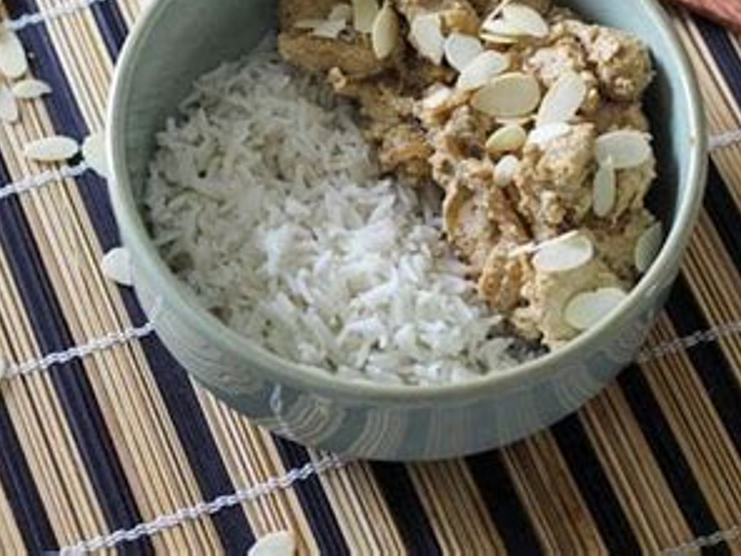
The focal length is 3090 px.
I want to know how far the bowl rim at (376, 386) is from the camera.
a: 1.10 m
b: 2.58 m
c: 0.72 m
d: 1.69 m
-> c
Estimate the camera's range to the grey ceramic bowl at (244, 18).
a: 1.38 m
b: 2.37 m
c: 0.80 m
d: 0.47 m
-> c
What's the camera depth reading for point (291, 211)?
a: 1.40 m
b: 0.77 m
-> b
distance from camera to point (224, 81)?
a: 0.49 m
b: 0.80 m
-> b
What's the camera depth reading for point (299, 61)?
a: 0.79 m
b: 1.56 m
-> a
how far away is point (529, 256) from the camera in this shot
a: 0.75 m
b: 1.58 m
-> a
